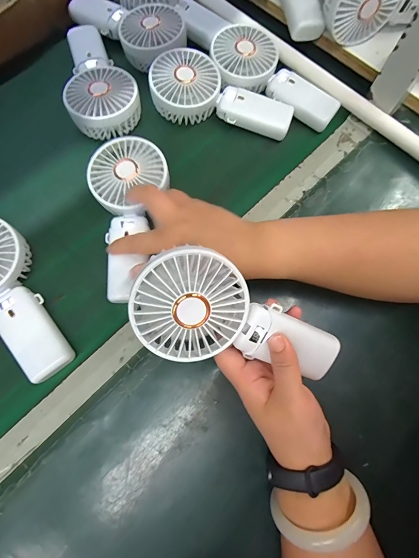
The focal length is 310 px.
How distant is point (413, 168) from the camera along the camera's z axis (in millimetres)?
390

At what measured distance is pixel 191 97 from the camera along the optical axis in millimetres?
376

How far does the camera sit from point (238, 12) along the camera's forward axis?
1.395 feet

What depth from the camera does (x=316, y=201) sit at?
0.366 metres

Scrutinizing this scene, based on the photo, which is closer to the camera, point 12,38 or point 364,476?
point 364,476

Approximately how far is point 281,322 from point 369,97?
327 millimetres

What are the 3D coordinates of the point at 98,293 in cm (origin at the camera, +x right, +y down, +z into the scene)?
(-12.4, 1.6, 34.4)

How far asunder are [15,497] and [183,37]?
1.778 feet

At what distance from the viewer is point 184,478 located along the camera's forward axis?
286mm

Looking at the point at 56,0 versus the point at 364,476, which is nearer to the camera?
the point at 364,476

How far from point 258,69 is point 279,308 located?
0.322 m

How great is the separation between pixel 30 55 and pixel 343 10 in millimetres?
417

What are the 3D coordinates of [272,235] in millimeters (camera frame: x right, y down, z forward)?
(58, -40, 282)

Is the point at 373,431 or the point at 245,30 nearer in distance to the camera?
the point at 373,431

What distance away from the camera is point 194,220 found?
292mm

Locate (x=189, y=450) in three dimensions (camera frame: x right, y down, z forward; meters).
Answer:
(-0.019, 0.163, 0.292)

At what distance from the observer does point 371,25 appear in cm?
39.1

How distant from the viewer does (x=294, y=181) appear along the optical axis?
1.246ft

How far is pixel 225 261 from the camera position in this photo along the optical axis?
22.0 centimetres

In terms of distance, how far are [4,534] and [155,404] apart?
0.160m

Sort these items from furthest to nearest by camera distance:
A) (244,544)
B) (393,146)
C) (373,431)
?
1. (393,146)
2. (373,431)
3. (244,544)

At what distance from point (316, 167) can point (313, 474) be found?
332mm

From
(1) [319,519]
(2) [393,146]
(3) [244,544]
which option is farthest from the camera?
(2) [393,146]
